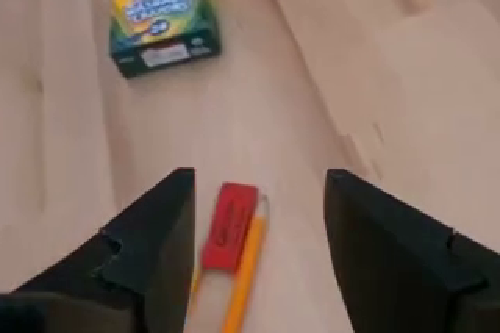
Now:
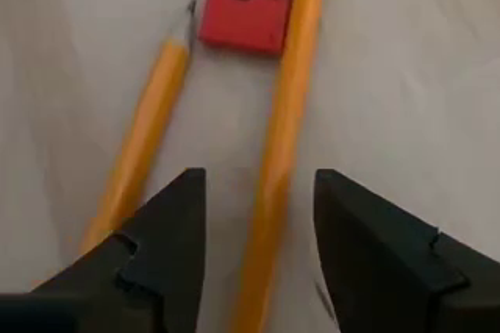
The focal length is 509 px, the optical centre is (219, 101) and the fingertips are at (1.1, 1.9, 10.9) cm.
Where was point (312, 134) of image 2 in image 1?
[251, 310]
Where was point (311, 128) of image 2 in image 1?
[250, 307]
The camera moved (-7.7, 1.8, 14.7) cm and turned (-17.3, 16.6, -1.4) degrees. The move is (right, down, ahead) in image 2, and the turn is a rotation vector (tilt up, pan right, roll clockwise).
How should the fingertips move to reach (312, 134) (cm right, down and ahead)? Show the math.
Same point in image 1: (251, 310)
Lens distortion: small
Without the rotation = (251, 310) rotated by (17.3, -16.6, 1.4) degrees = (100, 147)
Shift in x = 100 - 312 = -212 px
Pixels from centre = 100 - 219 = -119 px
Depth = (focal length · move right - pixels from centre · move ahead) / shift = (509 · (-7.7) - (-119) · 14.7) / (-212) = (-3919.3 - (-1749.3)) / (-212) = -2170 / (-212) = 10.2 cm
Right of the camera = (x - centre x) · depth / focal length = (312 - 219) · 10.2 / 509 = 1.9 cm
Down from the camera = (y - centre y) · depth / focal length = (134 - 101) · 10.2 / 509 = 0.7 cm
From the fingertips = (right, down, depth) - fingertips = (1.9, 0.7, 10.2) - (1.1, 1.9, 10.9) = (0.8, -1.2, -0.7) cm
Between the fingers? maybe
